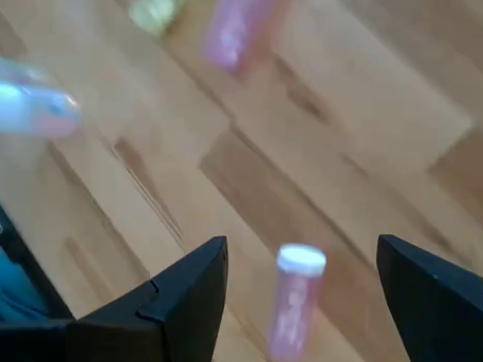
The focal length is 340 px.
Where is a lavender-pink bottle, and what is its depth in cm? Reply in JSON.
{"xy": [302, 260], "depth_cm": 20.1}
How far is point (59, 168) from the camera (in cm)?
28.6
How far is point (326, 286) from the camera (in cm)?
20.7
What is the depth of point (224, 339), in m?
0.24
